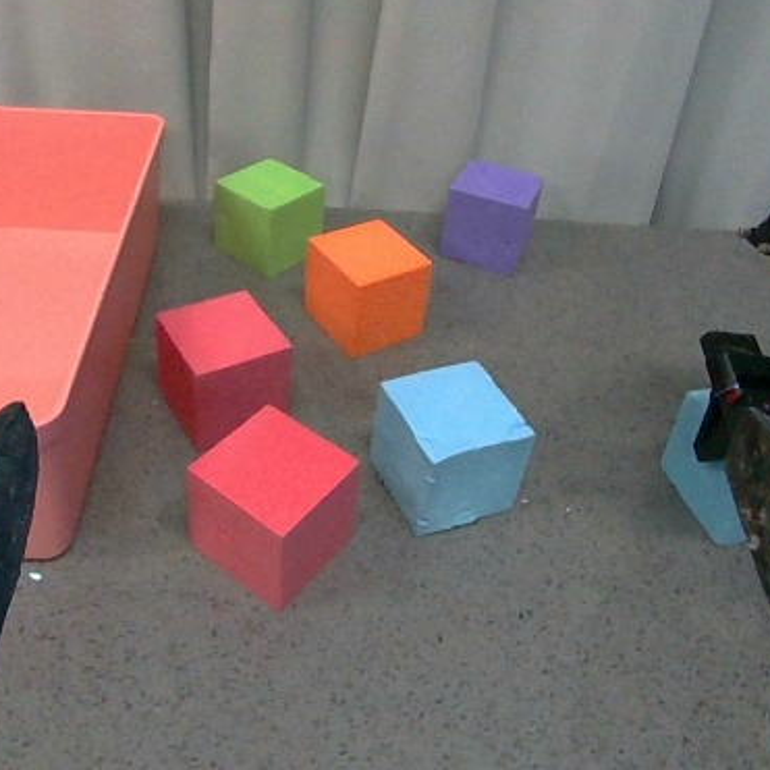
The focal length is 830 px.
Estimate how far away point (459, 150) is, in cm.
69.5
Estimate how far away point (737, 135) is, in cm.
68.8
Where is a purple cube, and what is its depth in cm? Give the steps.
Location: (492, 198)
Endpoints: (476, 264), (503, 166)
Apparent size = √((503 - 476)² + (264 - 166)²) = 102 px
Physical size ≈ 8.1 cm
Depth = focal length × physical size / apparent size = 830 × 8.1 / 102 = 65.9 cm
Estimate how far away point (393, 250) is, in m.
0.557
